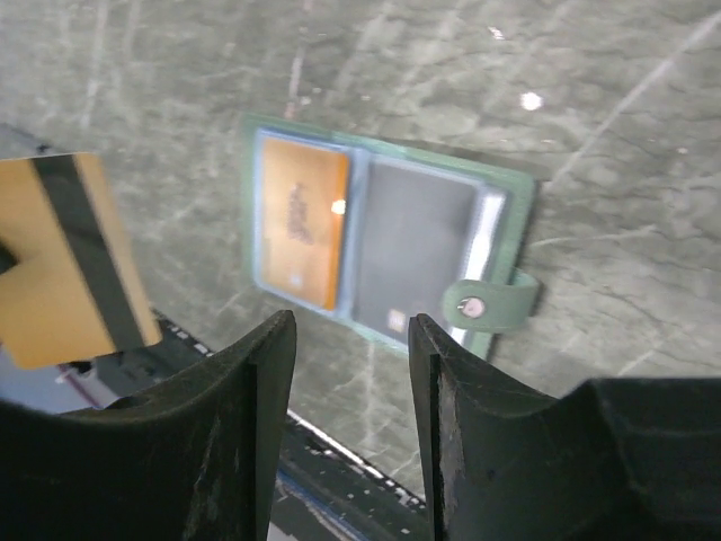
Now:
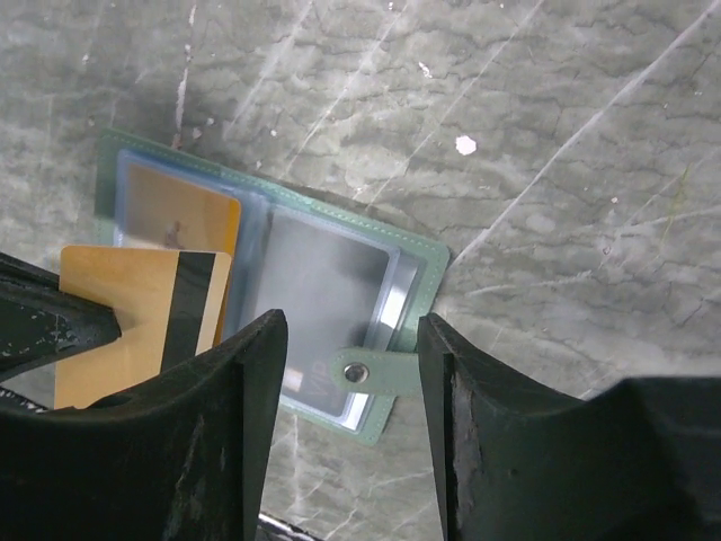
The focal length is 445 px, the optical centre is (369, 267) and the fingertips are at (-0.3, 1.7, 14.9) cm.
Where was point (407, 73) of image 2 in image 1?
[480, 37]
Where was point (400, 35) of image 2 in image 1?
[474, 3]
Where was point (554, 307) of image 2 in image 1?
[616, 261]
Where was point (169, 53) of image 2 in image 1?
[289, 36]
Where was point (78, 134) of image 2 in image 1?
[221, 106]
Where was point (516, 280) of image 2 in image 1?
[577, 233]
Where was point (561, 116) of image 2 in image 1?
[625, 68]
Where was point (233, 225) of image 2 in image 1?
[342, 178]
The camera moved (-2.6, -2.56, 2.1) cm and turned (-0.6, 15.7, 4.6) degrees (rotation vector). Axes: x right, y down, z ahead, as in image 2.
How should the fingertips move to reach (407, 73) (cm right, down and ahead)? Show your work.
Match in image 1: (480, 37)
Lens distortion: small
Corrected for the turn = (480, 37) rotated by (0.6, -15.7, -4.6) degrees = (338, 33)
Parallax in x = 338 − 407 = -69 px
Pixels from centre = 338 − 369 = -31 px
Depth = (focal length × move right − pixels from centre × move ahead) ÷ parallax = (445 × (-2.6) − (-31) × 2.1) ÷ (-69) = (-1157 − (-65.1)) ÷ (-69) = -1091.9 ÷ (-69) = 15.8 cm
Right of the camera = (x − centre x) × depth ÷ focal length = (407 − 369) × 15.8 ÷ 445 = 1.3 cm
Down from the camera = (y − centre y) × depth ÷ focal length = (73 − 267) × 15.8 ÷ 445 = -6.9 cm
From the fingertips = (right, down, depth) − fingertips = (1.3, -6.9, 15.8) − (-0.3, 1.7, 14.9) = (1.6, -8.6, 0.9) cm
Between the fingers? no
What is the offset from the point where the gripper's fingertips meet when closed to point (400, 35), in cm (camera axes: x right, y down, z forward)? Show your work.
Match in image 1: (474, 3)
Lens distortion: small
Corrected for the turn = (474, 3) rotated by (0.6, -15.7, -4.6) degrees = (329, -1)
Parallax in x = 329 − 400 = -71 px
Pixels from centre = 329 − 369 = -40 px
Depth = (focal length × move right − pixels from centre × move ahead) ÷ parallax = (445 × (-2.6) − (-40) × 2.1) ÷ (-71) = (-1157 − (-84)) ÷ (-71) = -1073 ÷ (-71) = 15.1 cm
Right of the camera = (x − centre x) × depth ÷ focal length = (400 − 369) × 15.1 ÷ 445 = 1.1 cm
Down from the camera = (y − centre y) × depth ÷ focal length = (35 − 267) × 15.1 ÷ 445 = -7.9 cm
From the fingertips = (right, down, depth) − fingertips = (1.1, -7.9, 15.1) − (-0.3, 1.7, 14.9) = (1.4, -9.6, 0.2) cm
Between the fingers? no
